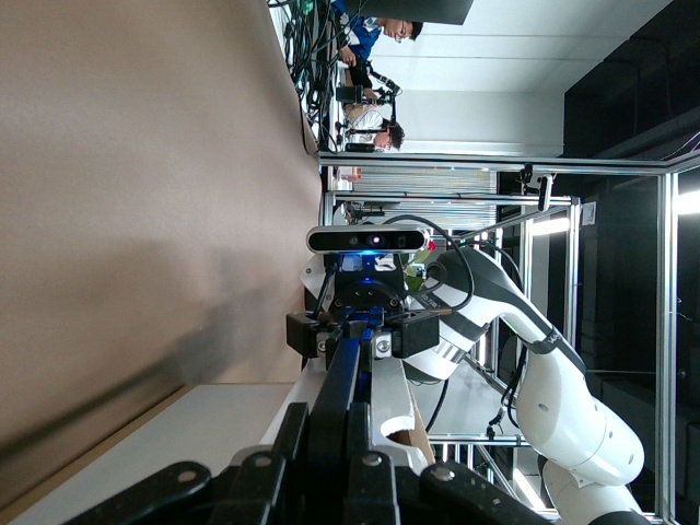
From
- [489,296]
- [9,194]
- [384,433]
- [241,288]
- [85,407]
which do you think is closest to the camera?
[384,433]

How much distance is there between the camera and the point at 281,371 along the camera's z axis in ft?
2.94

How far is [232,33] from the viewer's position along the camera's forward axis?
0.52 meters

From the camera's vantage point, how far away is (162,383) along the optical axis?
0.38 metres

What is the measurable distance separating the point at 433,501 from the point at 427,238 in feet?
0.79

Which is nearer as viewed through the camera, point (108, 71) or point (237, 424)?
point (108, 71)

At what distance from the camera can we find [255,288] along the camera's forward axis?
0.67 meters

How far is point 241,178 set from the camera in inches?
22.88

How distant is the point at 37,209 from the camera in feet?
0.74

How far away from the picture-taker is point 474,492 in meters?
0.10

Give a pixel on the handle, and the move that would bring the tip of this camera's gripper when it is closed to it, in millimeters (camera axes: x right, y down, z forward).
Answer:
[348, 362], offset (8, -20, 24)

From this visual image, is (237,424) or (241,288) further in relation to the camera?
(241,288)

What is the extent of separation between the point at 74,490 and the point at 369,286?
21.9cm

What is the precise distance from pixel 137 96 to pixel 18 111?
0.390ft

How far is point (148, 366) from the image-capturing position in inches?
13.78

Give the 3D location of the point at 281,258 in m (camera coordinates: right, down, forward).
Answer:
(-0.146, -0.018, 0.861)

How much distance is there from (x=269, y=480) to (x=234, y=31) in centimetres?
56.2

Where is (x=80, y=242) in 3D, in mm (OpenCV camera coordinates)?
(-170, -16, 262)
